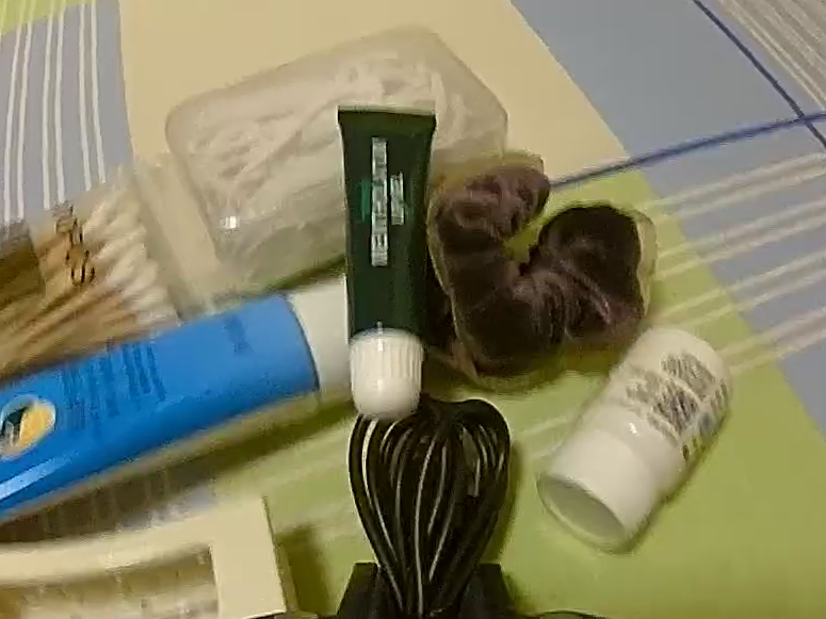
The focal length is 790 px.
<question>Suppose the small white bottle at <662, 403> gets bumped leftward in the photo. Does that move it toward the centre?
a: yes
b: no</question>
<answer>a</answer>
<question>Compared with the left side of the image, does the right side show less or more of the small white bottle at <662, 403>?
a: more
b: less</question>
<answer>a</answer>
